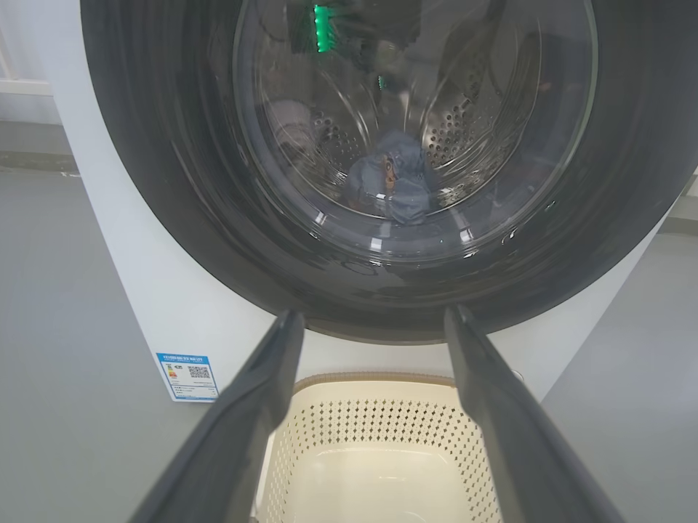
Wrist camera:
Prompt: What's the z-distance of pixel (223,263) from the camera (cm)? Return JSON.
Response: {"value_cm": 34.0}

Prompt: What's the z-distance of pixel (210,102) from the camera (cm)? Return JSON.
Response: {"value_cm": 29.1}

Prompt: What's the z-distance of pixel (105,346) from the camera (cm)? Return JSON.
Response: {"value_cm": 63.1}

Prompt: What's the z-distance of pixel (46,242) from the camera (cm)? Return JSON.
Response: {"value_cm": 78.9}

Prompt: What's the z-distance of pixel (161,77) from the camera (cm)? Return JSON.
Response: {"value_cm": 26.5}

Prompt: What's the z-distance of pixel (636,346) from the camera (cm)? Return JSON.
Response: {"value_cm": 67.9}

